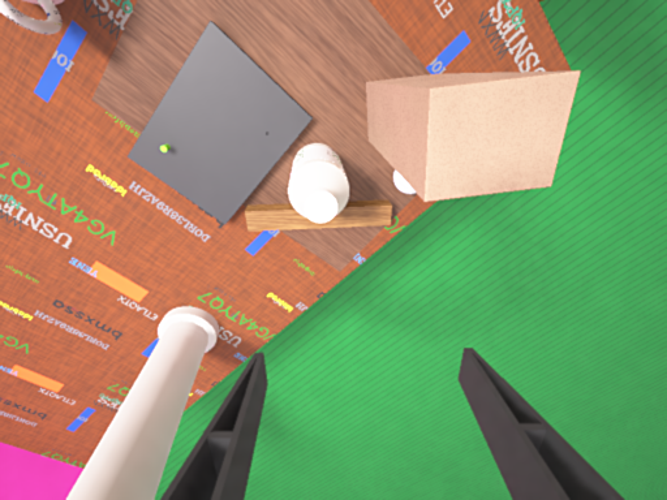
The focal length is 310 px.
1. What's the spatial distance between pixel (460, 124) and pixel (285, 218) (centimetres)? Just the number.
26.9
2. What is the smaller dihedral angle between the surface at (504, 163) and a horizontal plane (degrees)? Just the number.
0
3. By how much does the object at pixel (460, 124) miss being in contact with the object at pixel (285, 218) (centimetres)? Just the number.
7.9
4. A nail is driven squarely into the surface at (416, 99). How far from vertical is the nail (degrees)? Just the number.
90
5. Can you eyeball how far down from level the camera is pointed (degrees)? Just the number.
60
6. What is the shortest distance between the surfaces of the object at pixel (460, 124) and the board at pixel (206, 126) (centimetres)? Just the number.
6.6
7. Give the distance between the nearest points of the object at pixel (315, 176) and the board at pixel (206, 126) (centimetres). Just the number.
1.3
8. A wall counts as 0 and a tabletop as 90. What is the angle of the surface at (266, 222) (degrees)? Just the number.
90
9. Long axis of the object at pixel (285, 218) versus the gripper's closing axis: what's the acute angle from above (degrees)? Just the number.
0
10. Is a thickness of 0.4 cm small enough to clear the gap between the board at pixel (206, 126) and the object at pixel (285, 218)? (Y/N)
Y
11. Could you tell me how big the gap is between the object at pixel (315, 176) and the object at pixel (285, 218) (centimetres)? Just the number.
1.5
